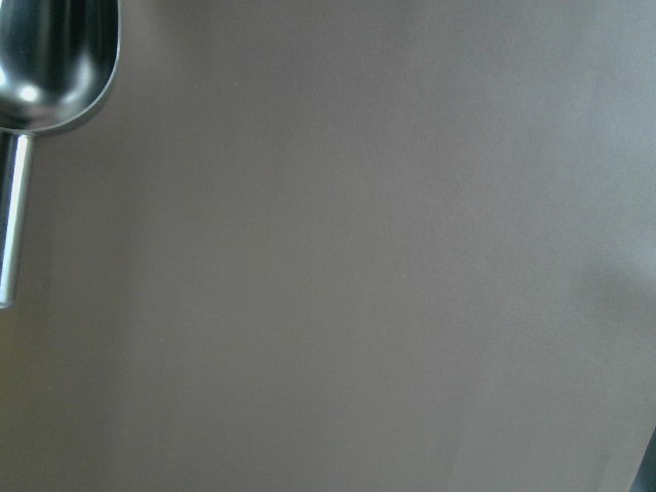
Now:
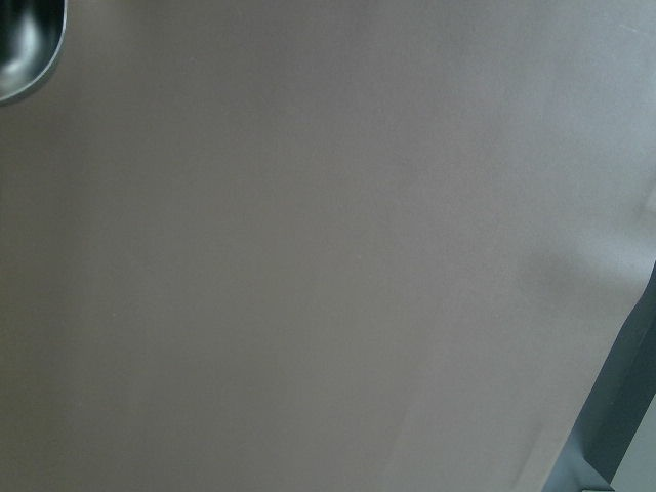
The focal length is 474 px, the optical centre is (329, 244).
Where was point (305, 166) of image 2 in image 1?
[347, 184]
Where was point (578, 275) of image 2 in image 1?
[637, 289]
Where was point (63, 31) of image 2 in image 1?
[116, 61]
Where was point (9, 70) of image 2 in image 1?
[65, 100]
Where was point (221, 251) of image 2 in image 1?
[266, 273]
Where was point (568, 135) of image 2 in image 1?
[615, 143]
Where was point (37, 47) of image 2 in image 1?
[91, 79]
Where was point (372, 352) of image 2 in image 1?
[422, 376]
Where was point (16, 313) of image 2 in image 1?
[67, 340]
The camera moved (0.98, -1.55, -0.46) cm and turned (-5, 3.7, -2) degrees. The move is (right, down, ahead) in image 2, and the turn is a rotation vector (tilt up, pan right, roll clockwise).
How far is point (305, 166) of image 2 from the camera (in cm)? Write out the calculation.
In image 1: (347, 184)
Lens distortion: small
With the camera's turn undone = (347, 184) rotated by (5, -3.7, 2) degrees = (319, 142)
Shift in y = 142 − 166 = -24 px
Pixels from centre = 142 − 244 = -102 px
Depth = (focal length × move down − pixels from centre × move ahead) / shift = (474 × (-1.55) − (-102) × (-0.46)) / (-24) = (-734.7 − 46.92) / (-24) = -781.62 / (-24) = 32.6 cm
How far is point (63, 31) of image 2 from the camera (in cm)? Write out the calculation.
In image 1: (116, 61)
Lens distortion: small
With the camera's turn undone = (116, 61) rotated by (5, -3.7, 2) degrees = (76, -4)
Shift in y = -4 − 31 = -35 px
Pixels from centre = -4 − 244 = -248 px
Depth = (focal length × move down − pixels from centre × move ahead) / shift = (474 × (-1.55) − (-248) × (-0.46)) / (-35) = (-734.7 − 114.08) / (-35) = -848.78 / (-35) = 24.3 cm
